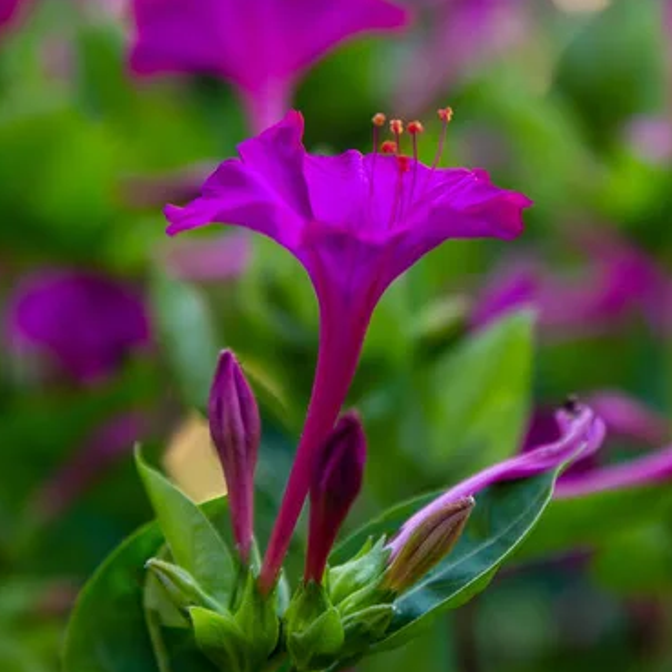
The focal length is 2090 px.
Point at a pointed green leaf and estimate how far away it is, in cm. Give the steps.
Pixel: (465, 558)
Opposite edges: (372, 649), (554, 479)
Apparent size = sqrt((554 - 372)^2 + (649 - 479)^2) = 249 px
True size: about 2.6 cm
Distance = focal length * true size / apparent size = 2090 * 2.6 / 249 = 21.8 cm
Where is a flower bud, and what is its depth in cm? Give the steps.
Pixel: (235, 443)
Opposite edges: (226, 350), (246, 561)
Apparent size = sqrt((246 - 226)^2 + (561 - 350)^2) = 212 px
True size: about 2.1 cm
Distance = focal length * true size / apparent size = 2090 * 2.1 / 212 = 20.7 cm
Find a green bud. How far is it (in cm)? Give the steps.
Pixel: (427, 545)
Opposite edges: (386, 589), (472, 498)
Apparent size = sqrt((472 - 386)^2 + (589 - 498)^2) = 125 px
True size: about 1.2 cm
Distance = focal length * true size / apparent size = 2090 * 1.2 / 125 = 20.1 cm
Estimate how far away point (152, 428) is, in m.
0.318
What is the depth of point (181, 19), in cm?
27.6
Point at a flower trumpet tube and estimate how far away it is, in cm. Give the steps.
Pixel: (345, 246)
Opposite edges: (264, 589), (381, 115)
Apparent size = sqrt((381 - 264)^2 + (589 - 115)^2) = 488 px
True size: about 4.7 cm
Distance = focal length * true size / apparent size = 2090 * 4.7 / 488 = 20.1 cm
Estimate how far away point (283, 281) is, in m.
0.265
